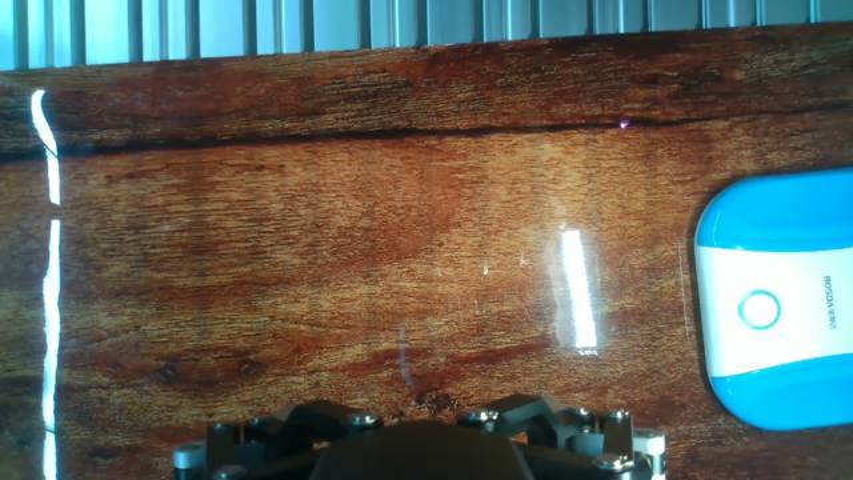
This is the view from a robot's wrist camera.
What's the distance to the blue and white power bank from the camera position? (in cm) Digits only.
39.2
